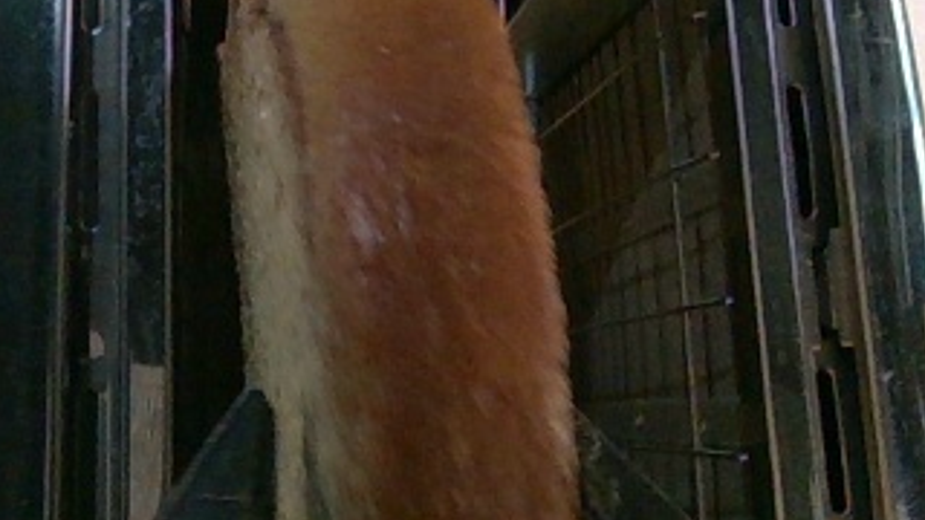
<question>Robot, how far are your fingertips from the toaster at (39,195)?</question>
<answer>9.0 cm</answer>
